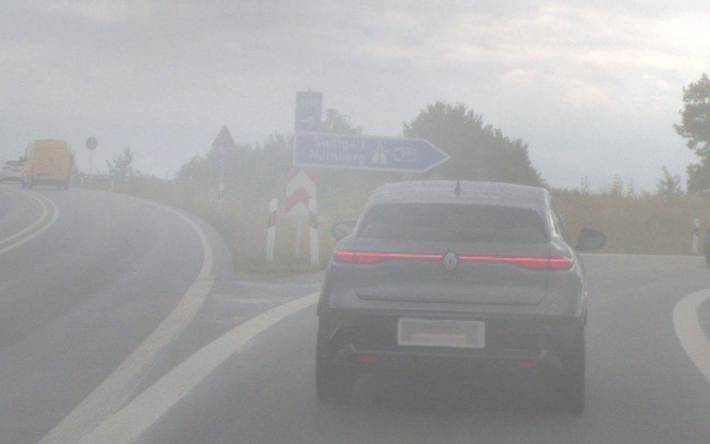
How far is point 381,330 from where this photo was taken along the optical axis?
45.5 feet

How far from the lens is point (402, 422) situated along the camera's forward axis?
45.1 ft

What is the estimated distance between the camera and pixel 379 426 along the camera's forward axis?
45.4 ft

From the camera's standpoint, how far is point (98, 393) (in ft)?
50.3

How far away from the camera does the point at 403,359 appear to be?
1381 centimetres

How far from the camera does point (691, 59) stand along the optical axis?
119 feet

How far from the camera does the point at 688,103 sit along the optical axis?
119ft
